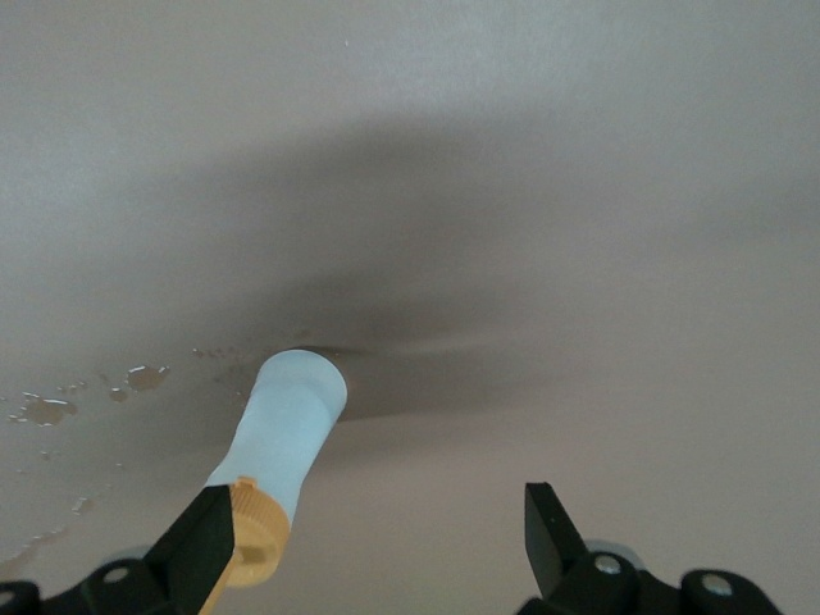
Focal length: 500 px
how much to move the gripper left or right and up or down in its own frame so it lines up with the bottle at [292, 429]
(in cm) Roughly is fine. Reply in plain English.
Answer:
Aligning the claw with the bottle at [292, 429] in gripper coordinates takes 7cm to the left and 4cm down.
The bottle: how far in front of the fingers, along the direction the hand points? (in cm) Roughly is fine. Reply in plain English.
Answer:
To be level with the bottle, the gripper must still advance 16cm.
